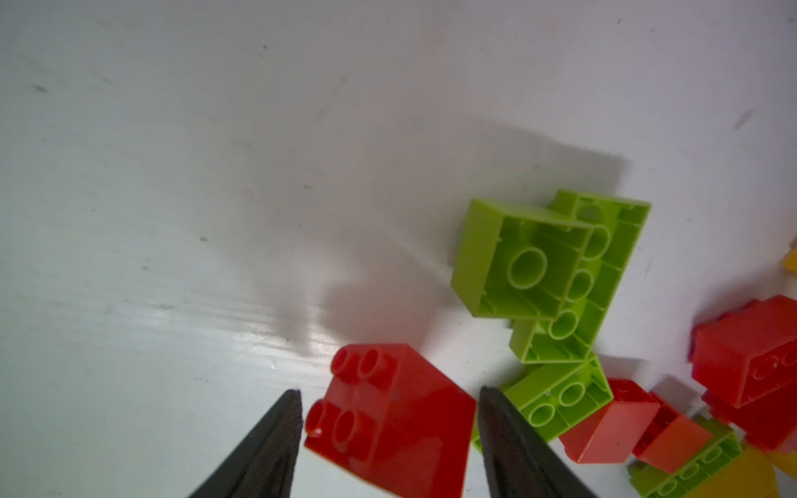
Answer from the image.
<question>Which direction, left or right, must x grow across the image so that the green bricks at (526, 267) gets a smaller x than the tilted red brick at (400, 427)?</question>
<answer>Left</answer>
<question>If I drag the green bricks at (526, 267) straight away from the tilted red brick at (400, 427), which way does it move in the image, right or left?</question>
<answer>Right</answer>
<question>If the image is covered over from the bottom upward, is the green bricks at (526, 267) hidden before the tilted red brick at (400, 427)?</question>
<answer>No</answer>
